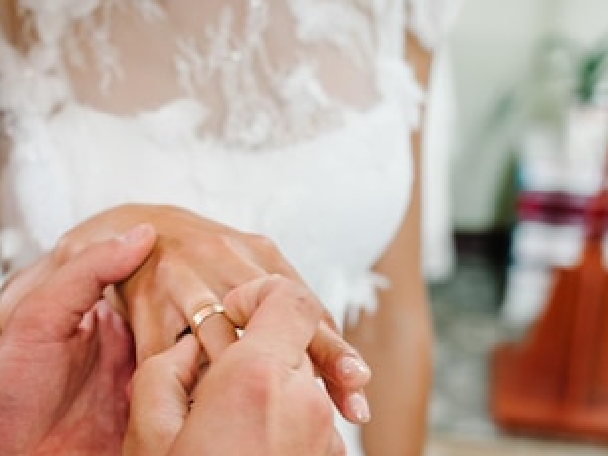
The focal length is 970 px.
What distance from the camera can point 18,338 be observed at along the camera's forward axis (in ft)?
2.03

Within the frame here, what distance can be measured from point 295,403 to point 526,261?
256 cm

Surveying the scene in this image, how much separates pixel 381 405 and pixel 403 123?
12.2 inches

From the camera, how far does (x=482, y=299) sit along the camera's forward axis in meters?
3.07

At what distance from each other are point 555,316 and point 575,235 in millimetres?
405

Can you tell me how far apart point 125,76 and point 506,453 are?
166cm

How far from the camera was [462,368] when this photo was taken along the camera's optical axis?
8.76ft

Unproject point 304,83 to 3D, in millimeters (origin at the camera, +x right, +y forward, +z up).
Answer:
(0, 1028, 149)

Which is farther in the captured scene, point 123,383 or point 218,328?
point 123,383

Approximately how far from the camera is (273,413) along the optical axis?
0.44 meters

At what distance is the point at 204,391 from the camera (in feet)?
1.47

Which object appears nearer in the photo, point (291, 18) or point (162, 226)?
point (162, 226)

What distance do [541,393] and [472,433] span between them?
236mm

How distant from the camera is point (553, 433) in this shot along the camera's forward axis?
2.41m

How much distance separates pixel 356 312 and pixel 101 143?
0.33 meters

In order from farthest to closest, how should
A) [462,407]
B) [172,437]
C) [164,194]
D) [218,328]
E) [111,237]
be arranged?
1. [462,407]
2. [164,194]
3. [111,237]
4. [218,328]
5. [172,437]

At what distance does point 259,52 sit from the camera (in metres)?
1.04

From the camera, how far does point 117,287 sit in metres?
0.64

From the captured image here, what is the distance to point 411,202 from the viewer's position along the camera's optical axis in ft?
3.62

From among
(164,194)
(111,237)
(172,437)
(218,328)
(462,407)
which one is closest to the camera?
(172,437)

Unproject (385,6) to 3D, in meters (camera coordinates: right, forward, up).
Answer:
(0.09, 1.12, 0.24)

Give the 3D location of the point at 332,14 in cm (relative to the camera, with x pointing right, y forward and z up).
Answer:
(3, 108, 23)
